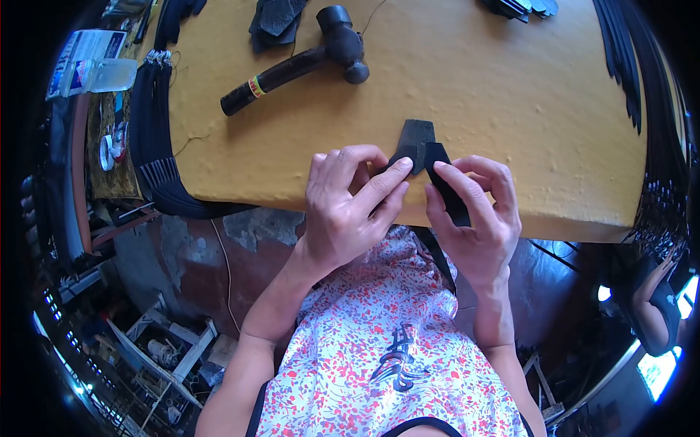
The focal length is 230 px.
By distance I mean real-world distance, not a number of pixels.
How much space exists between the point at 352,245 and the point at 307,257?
0.063m

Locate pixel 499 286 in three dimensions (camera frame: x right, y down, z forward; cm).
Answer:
(15.9, 7.8, 21.7)

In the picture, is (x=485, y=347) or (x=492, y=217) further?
(x=485, y=347)

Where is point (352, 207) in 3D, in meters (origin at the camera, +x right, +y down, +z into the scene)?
(-0.008, -0.010, 0.182)

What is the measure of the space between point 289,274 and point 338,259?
77mm

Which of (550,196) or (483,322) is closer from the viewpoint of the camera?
(550,196)

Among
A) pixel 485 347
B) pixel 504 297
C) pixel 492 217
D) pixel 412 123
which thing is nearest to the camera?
pixel 492 217

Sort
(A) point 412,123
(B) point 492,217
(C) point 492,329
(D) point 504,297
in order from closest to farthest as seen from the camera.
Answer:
(B) point 492,217
(A) point 412,123
(D) point 504,297
(C) point 492,329

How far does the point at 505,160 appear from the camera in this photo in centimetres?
20.6

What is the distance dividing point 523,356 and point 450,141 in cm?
223.9

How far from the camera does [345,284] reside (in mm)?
380

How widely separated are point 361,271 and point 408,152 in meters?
0.245

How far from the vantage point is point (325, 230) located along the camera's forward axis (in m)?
0.192

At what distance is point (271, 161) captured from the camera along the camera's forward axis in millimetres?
229

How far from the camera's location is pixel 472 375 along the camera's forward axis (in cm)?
21.2

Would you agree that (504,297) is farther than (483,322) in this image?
No

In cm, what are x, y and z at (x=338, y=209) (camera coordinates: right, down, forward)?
(-1.9, -0.8, 18.1)

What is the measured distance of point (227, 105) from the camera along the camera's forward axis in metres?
0.186

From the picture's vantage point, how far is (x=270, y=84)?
7.14 inches

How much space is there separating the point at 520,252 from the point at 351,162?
1389mm

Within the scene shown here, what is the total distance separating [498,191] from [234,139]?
27.6cm

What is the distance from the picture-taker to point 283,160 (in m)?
0.228

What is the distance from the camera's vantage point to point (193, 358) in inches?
46.43
